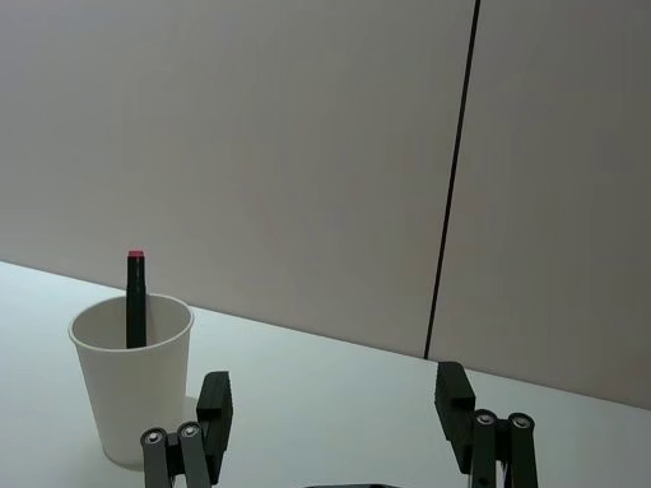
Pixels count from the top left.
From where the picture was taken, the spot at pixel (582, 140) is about 43.0 cm away.
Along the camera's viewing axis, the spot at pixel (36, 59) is 58.7 cm out.
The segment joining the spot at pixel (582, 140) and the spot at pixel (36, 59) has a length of 60.4 cm.
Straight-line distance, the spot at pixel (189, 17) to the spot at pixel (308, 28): 13.3 cm.
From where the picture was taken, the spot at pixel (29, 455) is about 40.1 cm away.
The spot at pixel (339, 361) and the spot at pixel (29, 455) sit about 29.3 cm from each other.
